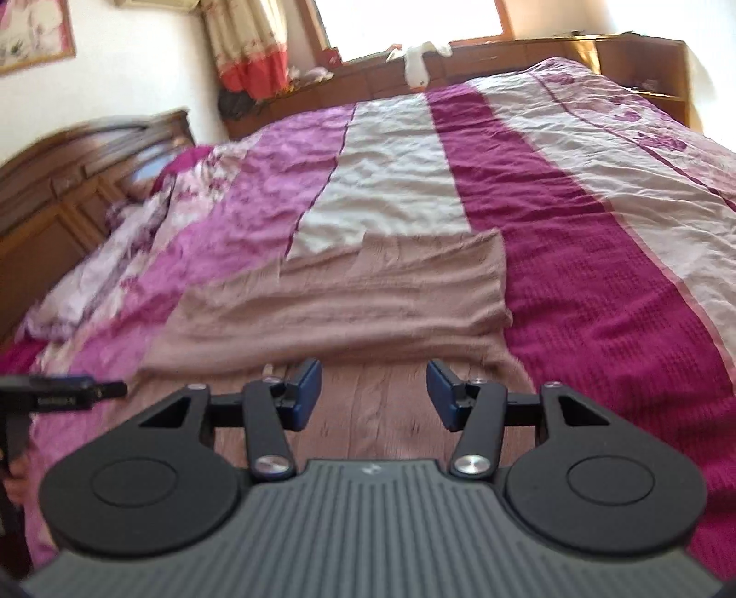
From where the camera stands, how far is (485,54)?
181.8cm

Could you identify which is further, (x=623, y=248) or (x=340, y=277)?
(x=340, y=277)

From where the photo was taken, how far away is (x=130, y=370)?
37.8 cm

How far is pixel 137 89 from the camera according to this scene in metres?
1.42

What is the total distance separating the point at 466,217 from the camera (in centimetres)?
44.9

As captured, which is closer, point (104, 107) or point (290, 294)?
point (290, 294)

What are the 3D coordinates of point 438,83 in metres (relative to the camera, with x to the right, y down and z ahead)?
(0.434, -1.333, 1.969)

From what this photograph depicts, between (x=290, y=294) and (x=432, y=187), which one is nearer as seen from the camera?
(x=290, y=294)

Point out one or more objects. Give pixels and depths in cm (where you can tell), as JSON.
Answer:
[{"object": "white soft toy", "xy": [416, 65], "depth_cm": 186.5}, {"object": "wooden ledge", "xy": [529, 60]}]

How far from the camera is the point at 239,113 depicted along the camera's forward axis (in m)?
2.23

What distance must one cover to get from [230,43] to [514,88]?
7.517 ft

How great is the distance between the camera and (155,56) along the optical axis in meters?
1.53

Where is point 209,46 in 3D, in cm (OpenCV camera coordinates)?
(-135.2, -197.1, 209.3)

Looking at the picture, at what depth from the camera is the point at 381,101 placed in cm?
122.6

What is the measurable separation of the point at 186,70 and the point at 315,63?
1037mm

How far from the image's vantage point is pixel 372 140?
0.94 metres

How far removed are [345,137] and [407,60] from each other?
1.33 meters

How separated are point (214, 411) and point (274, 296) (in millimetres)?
315
